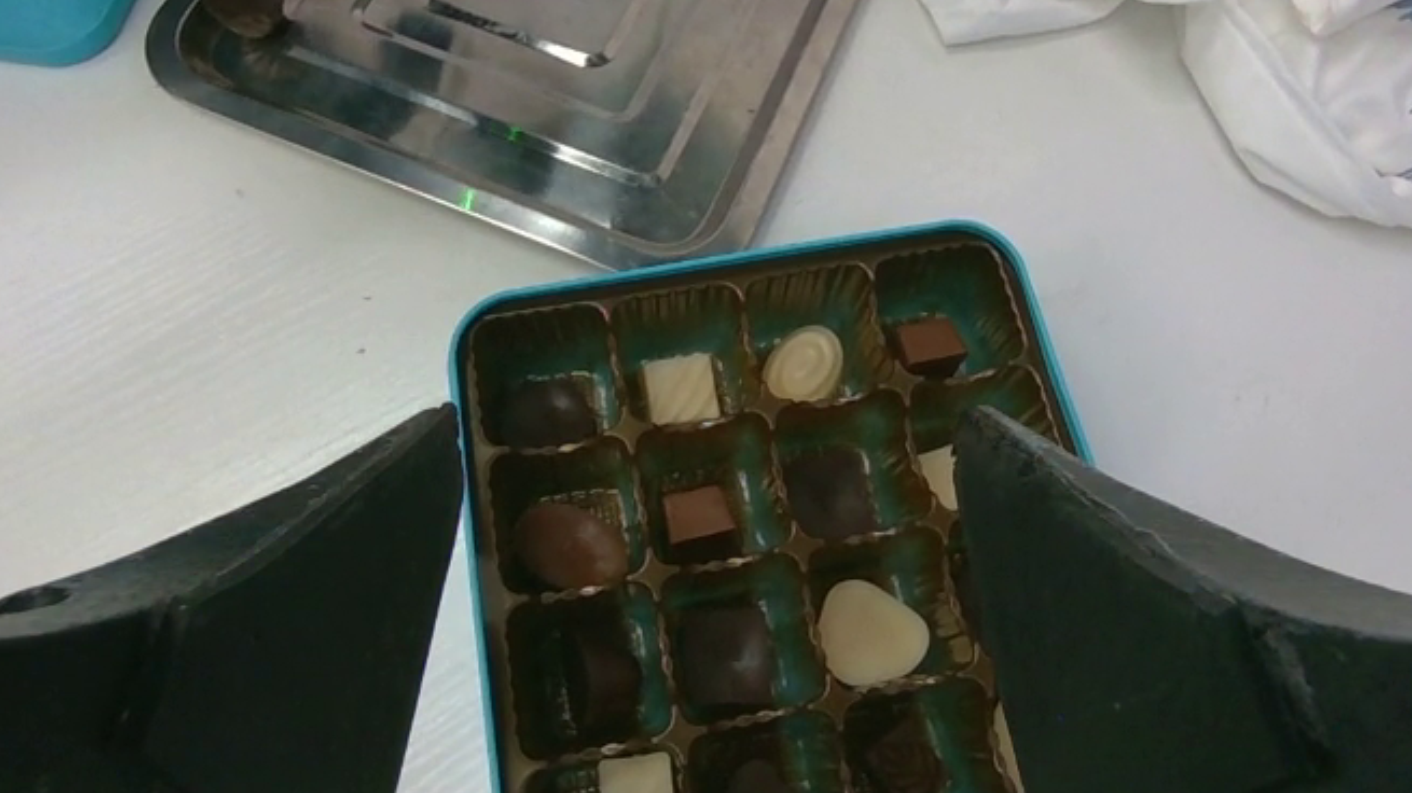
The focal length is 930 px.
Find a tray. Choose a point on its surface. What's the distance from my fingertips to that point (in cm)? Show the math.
Where the fingertips would meet: at (705, 425), depth ≈ 15.0 cm
Tray: at (557, 70), depth ≈ 38.5 cm
Ahead = object depth - fingertip depth = 38.5 - 15.0 = 23.5 cm
Right of the fingertips ≈ -6.4 cm
Down from the fingertips ≈ -12.0 cm
Distance = √(ahead² + right² + down²) = √(23.5² + (-6.4)² + (-12.0)²) = 27.2 cm
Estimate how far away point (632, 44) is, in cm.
39.2
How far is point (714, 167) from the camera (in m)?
0.37
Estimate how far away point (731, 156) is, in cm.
37.3
